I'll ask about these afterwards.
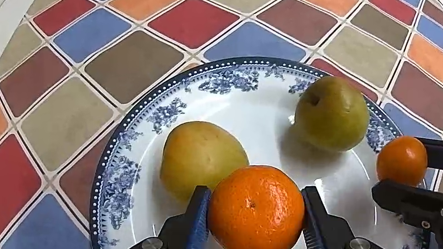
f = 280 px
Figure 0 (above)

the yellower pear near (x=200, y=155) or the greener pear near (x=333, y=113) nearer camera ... yellower pear
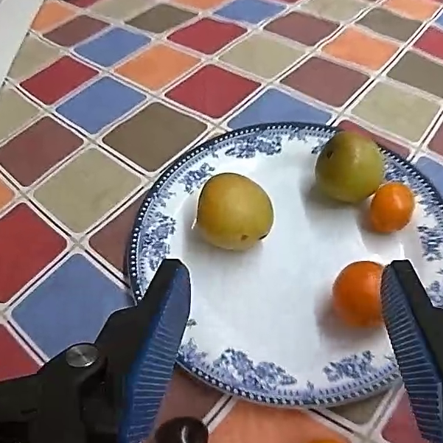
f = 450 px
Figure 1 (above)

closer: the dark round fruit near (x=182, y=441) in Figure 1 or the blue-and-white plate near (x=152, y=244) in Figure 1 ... dark round fruit
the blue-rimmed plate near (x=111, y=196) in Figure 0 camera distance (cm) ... 14.2
